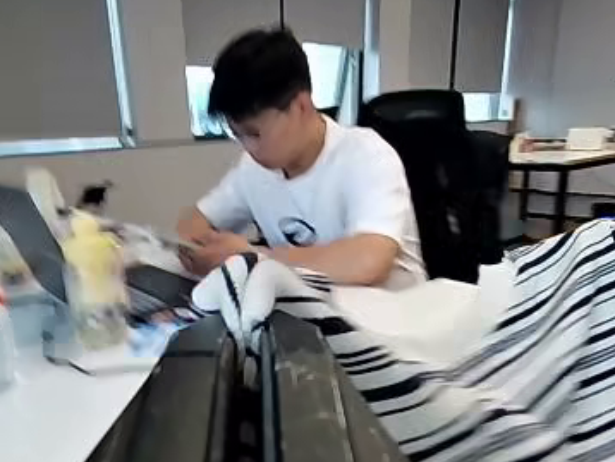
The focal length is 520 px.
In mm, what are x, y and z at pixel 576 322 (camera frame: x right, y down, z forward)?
(72, 25, 144)

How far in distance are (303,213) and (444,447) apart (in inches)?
45.49

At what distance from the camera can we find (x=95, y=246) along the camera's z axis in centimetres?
71.1

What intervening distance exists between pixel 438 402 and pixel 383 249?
0.90 m

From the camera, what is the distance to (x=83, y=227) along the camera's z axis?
0.71 m

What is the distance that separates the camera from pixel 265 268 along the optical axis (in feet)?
0.32

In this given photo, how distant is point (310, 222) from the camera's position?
1253 mm

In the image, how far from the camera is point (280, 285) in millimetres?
96

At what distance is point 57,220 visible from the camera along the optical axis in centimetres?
74.8

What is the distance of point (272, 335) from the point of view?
0.08 metres

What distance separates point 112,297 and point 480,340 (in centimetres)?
67.6

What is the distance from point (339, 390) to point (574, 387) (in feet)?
0.32

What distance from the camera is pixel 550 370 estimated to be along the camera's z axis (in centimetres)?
13.8

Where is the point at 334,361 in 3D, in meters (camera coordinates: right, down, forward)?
(0.004, 0.019, 0.074)

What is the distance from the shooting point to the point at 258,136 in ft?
3.74

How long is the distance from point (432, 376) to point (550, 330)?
52 millimetres

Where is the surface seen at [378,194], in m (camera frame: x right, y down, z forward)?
(0.145, -0.071, 1.111)
